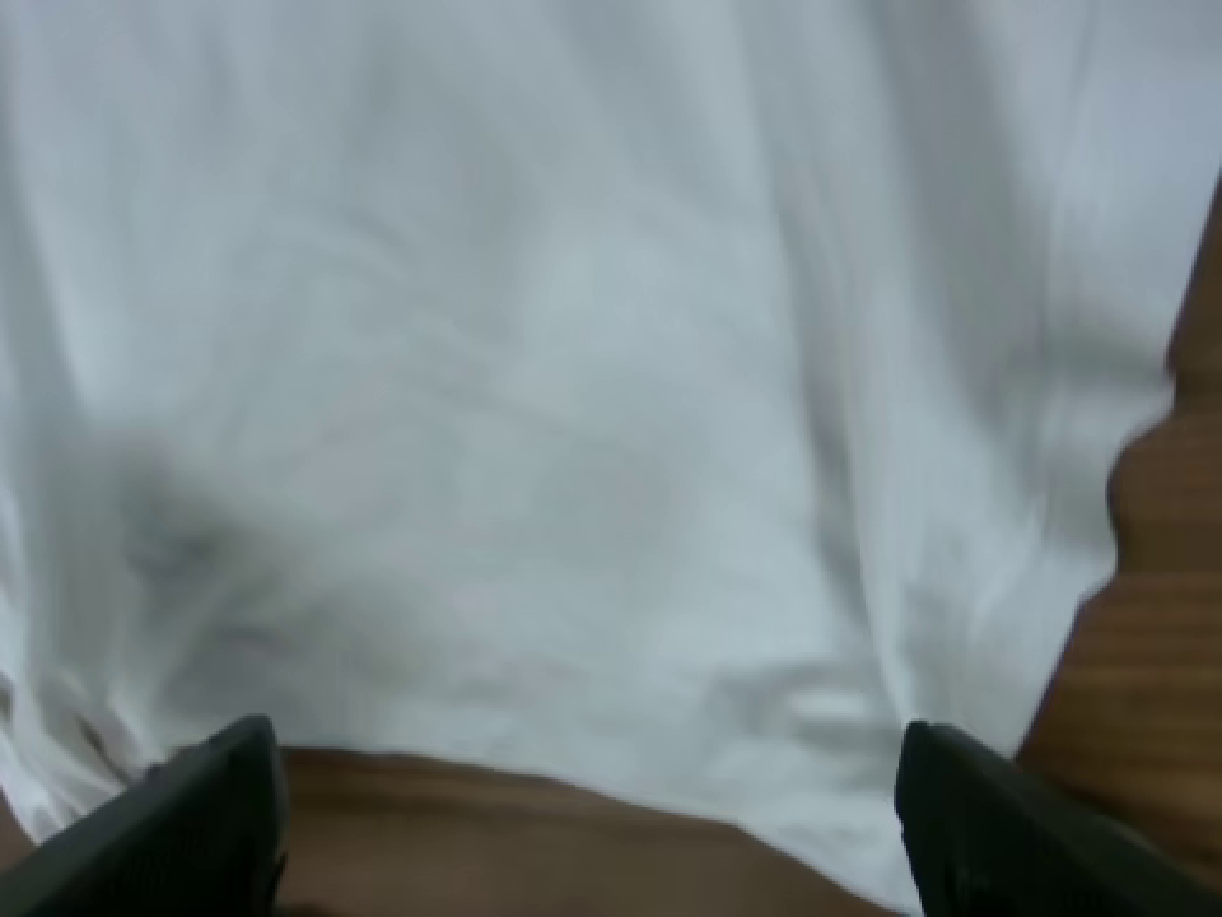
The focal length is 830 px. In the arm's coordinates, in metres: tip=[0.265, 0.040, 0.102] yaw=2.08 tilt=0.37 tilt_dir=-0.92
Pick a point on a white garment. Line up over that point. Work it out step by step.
White garment: pixel (490, 383)
Where the gripper would land: (790, 390)
Offset right in the image ≈ -0.080 m
Offset up in the image ≈ -0.012 m
Image right, in the arm's axes = (cos(yaw), sin(yaw)) = (cos(2.08), sin(2.08)) = (-0.487, 0.873)
Image up, in the arm's axes = (-sin(yaw), cos(yaw)) = (-0.873, -0.487)
Move = offset right × image right + offset up × image up = -0.080 × (-0.487, 0.873) + (-0.012) × (-0.873, -0.487) = (0.049, -0.064) m
Target = tip + move = (0.265, 0.040) + (0.049, -0.064) = (0.314, -0.024) m
Distance to move = √(0.049² + (-0.064)²) = 0.081 m
Lined up already (within 0.02 m)? 0.081 ≥ 0.02, so no
